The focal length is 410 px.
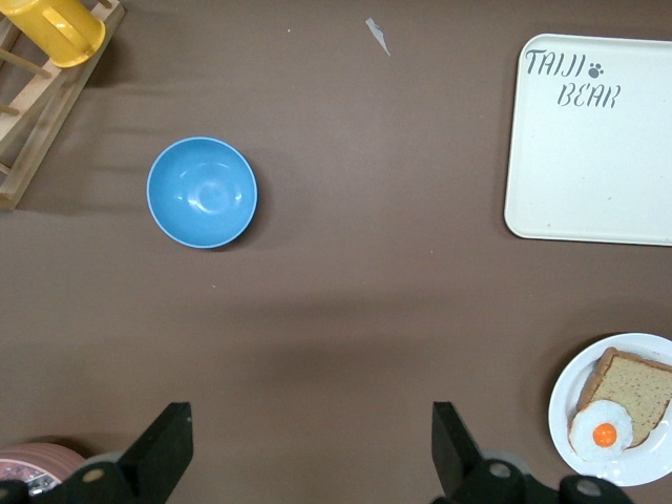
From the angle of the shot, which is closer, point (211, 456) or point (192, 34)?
point (192, 34)

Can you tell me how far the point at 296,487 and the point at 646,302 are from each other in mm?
563

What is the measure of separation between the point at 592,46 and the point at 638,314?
37.1 cm

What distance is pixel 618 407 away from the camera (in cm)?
54.2

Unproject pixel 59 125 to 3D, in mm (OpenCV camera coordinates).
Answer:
(-366, -172, 528)

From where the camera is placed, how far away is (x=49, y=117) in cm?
51.6

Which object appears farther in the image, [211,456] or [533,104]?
[211,456]

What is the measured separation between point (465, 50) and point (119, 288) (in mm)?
566

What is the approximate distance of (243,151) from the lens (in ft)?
1.776

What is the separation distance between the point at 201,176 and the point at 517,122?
1.397 ft

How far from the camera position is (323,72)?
0.533m

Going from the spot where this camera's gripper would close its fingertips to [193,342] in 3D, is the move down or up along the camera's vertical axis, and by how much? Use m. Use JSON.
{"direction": "down", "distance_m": 0.057}

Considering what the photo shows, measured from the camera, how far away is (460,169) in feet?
1.795

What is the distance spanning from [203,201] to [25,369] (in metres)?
0.348

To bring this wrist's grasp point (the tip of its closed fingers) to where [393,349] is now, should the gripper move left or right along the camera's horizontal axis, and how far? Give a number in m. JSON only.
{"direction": "right", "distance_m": 0.086}

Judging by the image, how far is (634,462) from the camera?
0.561 metres

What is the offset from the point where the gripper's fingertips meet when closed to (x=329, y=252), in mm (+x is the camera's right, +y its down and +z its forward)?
(-3, -68, 390)

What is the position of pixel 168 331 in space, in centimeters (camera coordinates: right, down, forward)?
(-23.7, 10.3, 56.2)

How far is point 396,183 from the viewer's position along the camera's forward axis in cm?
54.8

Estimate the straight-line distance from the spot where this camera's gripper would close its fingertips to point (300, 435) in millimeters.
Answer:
457

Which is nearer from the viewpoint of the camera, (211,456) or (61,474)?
(61,474)

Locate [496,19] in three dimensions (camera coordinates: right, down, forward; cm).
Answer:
(20.7, -31.2, 53.1)

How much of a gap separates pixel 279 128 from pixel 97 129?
0.796 feet

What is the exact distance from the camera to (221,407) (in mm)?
572

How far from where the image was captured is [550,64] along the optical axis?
0.535 meters
